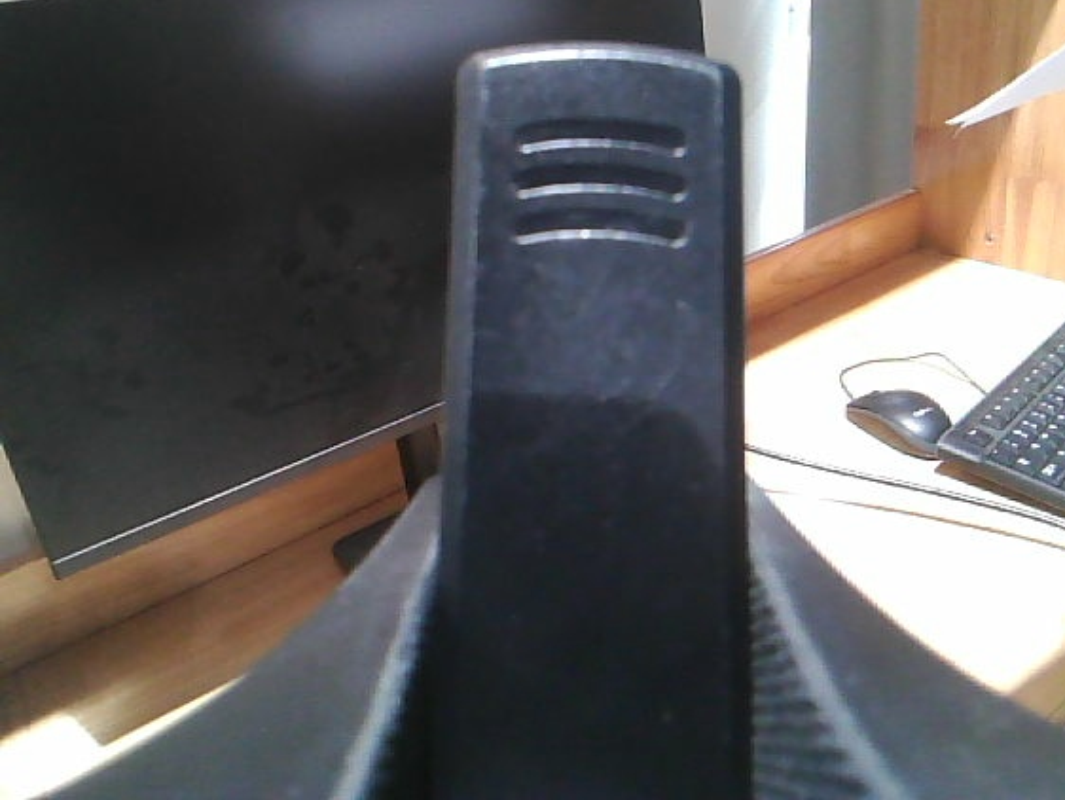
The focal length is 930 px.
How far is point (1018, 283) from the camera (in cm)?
113.6
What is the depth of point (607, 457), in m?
0.087
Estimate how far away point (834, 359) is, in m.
1.014
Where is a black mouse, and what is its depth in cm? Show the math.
Location: (902, 419)
Endpoints: (858, 396), (938, 436)
Size in pixels = sqrt((938 - 858)^2 + (436 - 396)^2) = 89 px
Physical size: about 8.6 cm
Depth = focal length * physical size / size in pixels = 930 * 8.6 / 89 = 89.9 cm
